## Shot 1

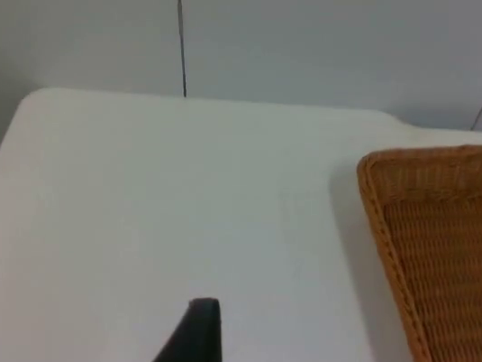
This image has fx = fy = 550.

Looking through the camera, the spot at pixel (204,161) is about 666 mm away.
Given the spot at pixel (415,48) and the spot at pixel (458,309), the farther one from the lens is the spot at pixel (415,48).
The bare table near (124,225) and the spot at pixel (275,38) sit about 289 mm from each other.
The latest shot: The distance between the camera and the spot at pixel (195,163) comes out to 664 mm.
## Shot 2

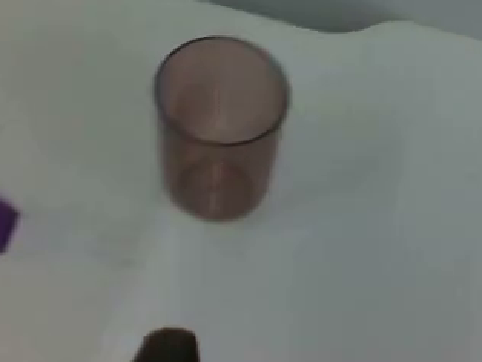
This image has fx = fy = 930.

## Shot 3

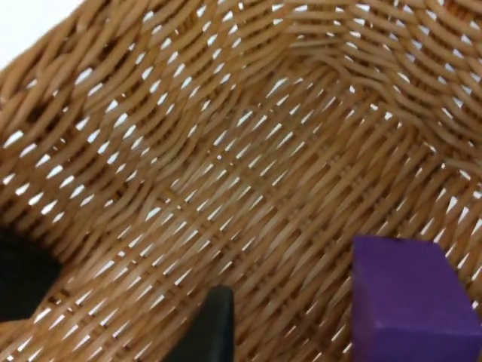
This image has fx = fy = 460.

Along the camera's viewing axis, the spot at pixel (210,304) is 103 mm out.
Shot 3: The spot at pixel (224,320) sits 95 mm from the camera.
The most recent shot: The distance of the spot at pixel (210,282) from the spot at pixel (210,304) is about 76 mm.
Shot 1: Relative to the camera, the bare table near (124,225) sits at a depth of 600 mm.
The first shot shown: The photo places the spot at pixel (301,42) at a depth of 682 mm.
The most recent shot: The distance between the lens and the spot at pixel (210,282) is 178 mm.
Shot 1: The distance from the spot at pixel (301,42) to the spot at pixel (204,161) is 190 mm.
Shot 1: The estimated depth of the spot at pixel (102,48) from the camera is 687 mm.
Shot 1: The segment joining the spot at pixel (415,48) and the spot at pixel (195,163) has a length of 306 mm.
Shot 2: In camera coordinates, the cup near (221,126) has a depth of 537 mm.
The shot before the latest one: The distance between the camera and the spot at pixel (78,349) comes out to 500 mm.
